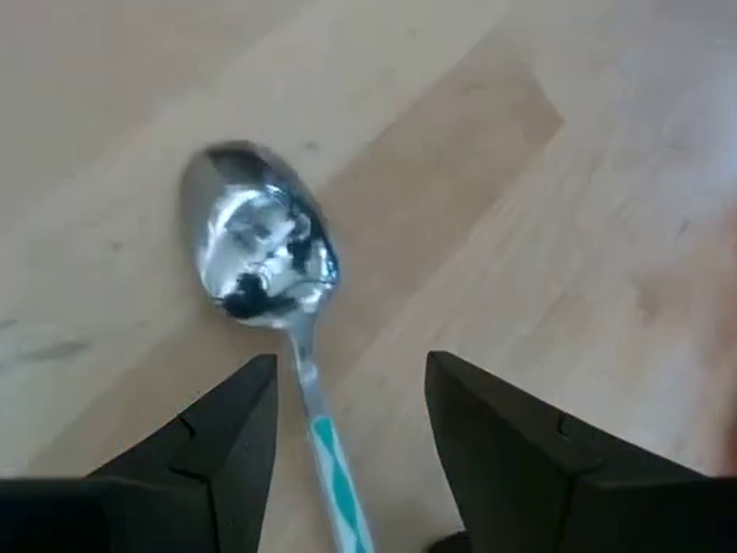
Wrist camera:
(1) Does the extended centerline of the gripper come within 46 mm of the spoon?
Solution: yes
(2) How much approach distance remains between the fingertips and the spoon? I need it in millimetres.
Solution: 32
